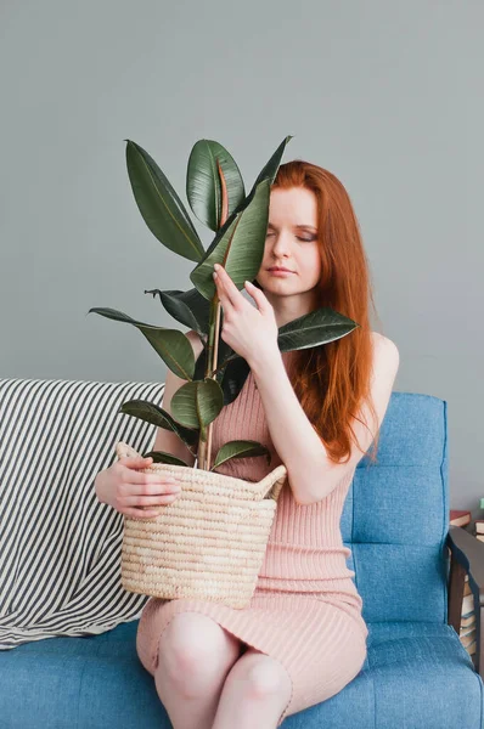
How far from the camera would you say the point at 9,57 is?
8.43ft

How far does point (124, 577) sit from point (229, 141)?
150 cm

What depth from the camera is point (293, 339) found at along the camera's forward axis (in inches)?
56.0

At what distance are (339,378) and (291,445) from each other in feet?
0.75

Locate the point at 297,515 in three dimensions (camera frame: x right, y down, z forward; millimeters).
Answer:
(104, 285, 1569)

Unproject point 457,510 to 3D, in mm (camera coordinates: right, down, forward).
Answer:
(607, 412, 2344)

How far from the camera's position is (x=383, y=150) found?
240 cm

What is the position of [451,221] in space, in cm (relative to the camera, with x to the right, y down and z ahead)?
(60, -41, 237)

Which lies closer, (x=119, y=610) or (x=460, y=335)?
(x=119, y=610)

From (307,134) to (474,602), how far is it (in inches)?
57.7

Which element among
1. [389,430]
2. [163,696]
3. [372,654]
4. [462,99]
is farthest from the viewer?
[462,99]

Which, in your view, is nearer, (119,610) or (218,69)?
(119,610)

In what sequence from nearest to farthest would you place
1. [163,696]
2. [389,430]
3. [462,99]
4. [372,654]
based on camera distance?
[163,696], [372,654], [389,430], [462,99]

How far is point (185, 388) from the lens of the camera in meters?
1.38

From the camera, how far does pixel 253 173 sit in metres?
2.46

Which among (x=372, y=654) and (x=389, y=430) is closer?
(x=372, y=654)

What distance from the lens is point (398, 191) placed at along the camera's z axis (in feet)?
7.85

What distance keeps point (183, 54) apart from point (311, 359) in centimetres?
127

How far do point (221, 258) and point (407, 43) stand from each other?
4.48ft

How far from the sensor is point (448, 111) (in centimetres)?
237

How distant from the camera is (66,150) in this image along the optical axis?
8.36 ft

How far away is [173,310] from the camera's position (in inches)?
57.6

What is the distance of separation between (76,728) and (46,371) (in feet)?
4.29
